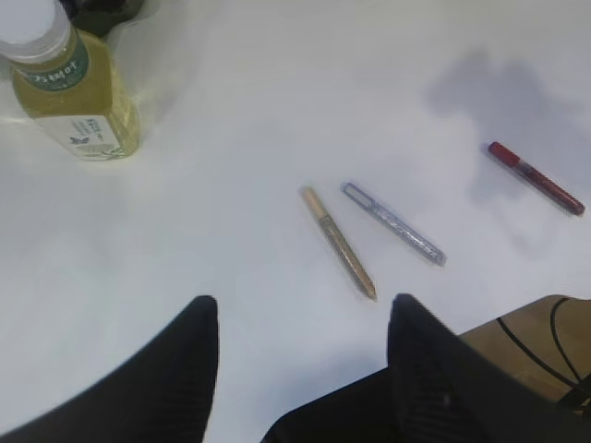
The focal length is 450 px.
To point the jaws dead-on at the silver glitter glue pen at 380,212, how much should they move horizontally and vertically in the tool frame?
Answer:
Move 81 millimetres to the right and 97 millimetres down.
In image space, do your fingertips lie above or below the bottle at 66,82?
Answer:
The fingertips appear below the bottle at 66,82 in the photo.
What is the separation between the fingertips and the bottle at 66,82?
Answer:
The gap is 231 millimetres.
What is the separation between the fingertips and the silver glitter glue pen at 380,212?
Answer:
The gap is 348 millimetres.
